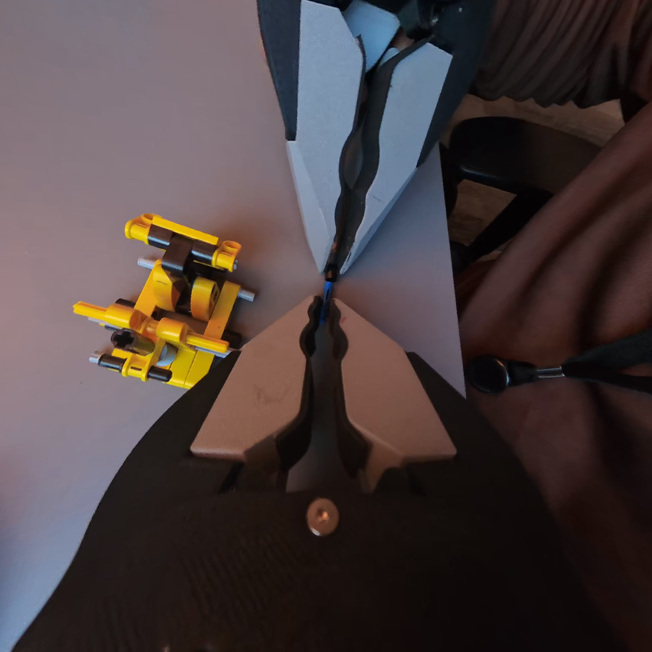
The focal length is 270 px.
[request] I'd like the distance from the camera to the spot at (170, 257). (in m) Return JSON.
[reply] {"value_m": 0.103}
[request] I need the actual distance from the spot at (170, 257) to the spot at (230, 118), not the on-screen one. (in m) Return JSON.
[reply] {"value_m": 0.121}
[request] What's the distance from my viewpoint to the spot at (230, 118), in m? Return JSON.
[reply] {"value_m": 0.168}
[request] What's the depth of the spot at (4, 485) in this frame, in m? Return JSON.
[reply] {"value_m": 0.106}
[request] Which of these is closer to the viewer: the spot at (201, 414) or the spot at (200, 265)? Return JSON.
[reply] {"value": "spot at (201, 414)"}
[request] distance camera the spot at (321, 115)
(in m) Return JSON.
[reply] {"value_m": 0.111}
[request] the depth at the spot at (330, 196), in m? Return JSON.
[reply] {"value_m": 0.128}
